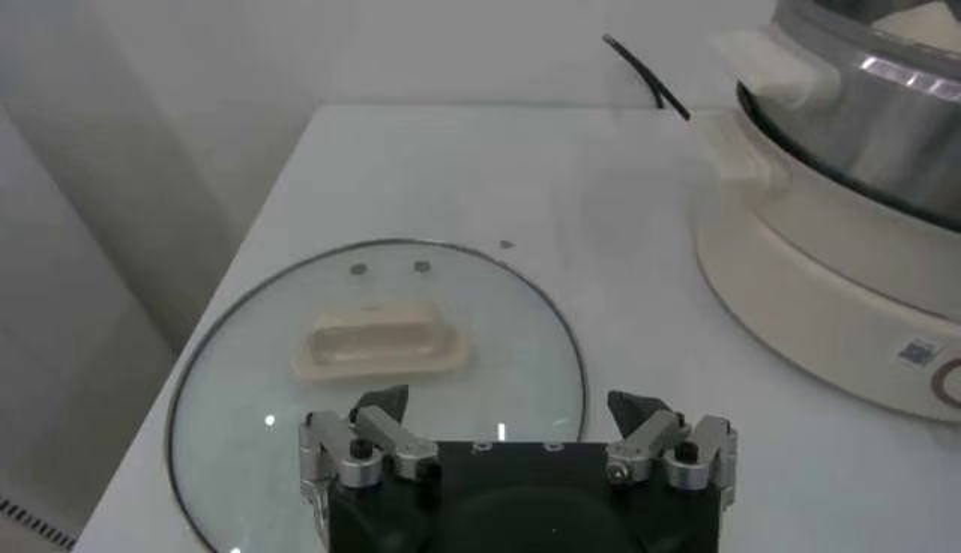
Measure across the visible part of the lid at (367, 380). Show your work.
Physical size ≈ 28.6 cm
Edge pixels: (168, 467), (550, 302)
Size in the image = √((550 − 168)² + (467 − 302)²) = 416 px
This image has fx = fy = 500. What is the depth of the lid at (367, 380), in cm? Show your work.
Distance = focal length × physical size ÷ size in the image = 500 × 28.6 ÷ 416 = 34.4 cm
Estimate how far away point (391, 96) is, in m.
0.64
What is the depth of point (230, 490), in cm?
29.2
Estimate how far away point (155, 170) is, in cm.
70.0
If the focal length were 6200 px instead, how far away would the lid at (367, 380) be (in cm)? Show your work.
Distance = focal length × physical size ÷ size in the image = 6200 × 28.6 ÷ 416 = 426.2 cm
